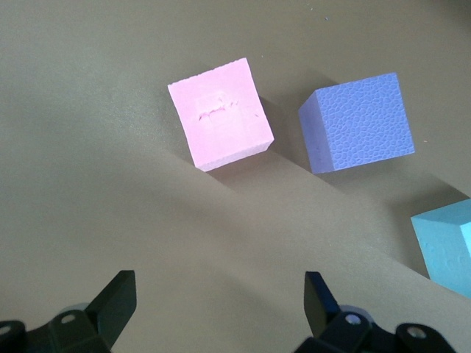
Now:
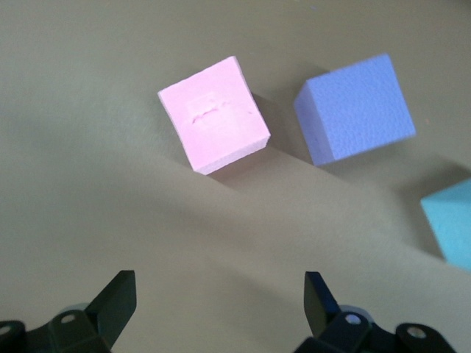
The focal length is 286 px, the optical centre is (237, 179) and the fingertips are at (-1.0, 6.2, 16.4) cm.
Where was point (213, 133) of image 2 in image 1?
[218, 132]
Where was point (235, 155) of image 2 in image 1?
[237, 156]
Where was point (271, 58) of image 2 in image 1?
[282, 63]
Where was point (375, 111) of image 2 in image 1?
[378, 127]
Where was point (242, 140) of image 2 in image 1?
[246, 142]
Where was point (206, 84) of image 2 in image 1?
[216, 83]
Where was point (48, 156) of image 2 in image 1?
[47, 134]
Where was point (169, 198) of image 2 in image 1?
[166, 191]
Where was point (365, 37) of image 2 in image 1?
[375, 54]
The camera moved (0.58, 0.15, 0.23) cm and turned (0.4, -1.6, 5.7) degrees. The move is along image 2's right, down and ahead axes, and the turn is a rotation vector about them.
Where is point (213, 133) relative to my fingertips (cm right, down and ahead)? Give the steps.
Same point in image 1: (218, 132)
Lens distortion: small, but the point shifts too little to triangulate reliably
Depth by eye ≈ 20.0 cm
Right of the camera = (x - centre x) · depth / focal length = (213 - 237) · 20.0 / 286 = -1.7 cm
Down from the camera = (y - centre y) · depth / focal length = (133 - 179) · 20.0 / 286 = -3.2 cm
From the fingertips = (right, down, depth) - fingertips = (-1.7, -3.2, 20.0) - (-1.0, 6.2, 16.4) = (-0.7, -9.4, 3.6) cm
Would closing now pinch that exact spot? no
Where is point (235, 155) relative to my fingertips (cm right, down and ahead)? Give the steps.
Same point in image 1: (237, 156)
Lens distortion: small
With the camera's turn undone = (237, 156) rotated by (-0.4, 1.6, -5.7) degrees = (243, 158)
Parallax in x = 243 - 235 = 8 px, too small to triangulate
Depth by eye ≈ 22.0 cm
Right of the camera = (x - centre x) · depth / focal length = (235 - 237) · 22.0 / 286 = -0.2 cm
Down from the camera = (y - centre y) · depth / focal length = (155 - 179) · 22.0 / 286 = -1.8 cm
From the fingertips = (right, down, depth) - fingertips = (-0.2, -1.8, 22.0) - (-1.0, 6.2, 16.4) = (0.8, -8.0, 5.6) cm
Would closing now pinch that exact spot? no
